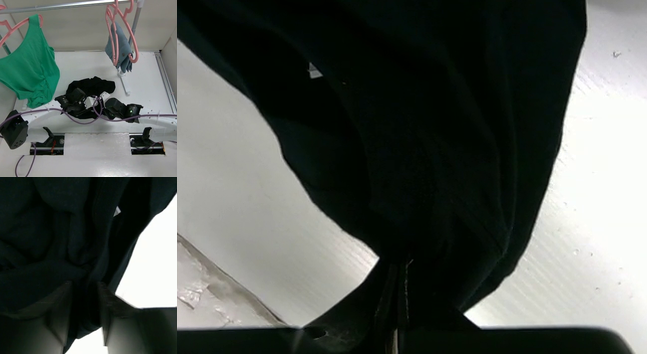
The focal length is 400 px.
Prompt: Distance of the t-shirt near (426, 82) from the lens? Tell me briefly.
Response: Depth: 19.3 cm.

Prompt: Is the surface at (467, 189) further back in the scene than the surface at (225, 168)?
Response: No

Prompt: The surface at (238, 299) or the surface at (536, 14), farther from camera? Tell me briefly.
Response: The surface at (238, 299), by depth.

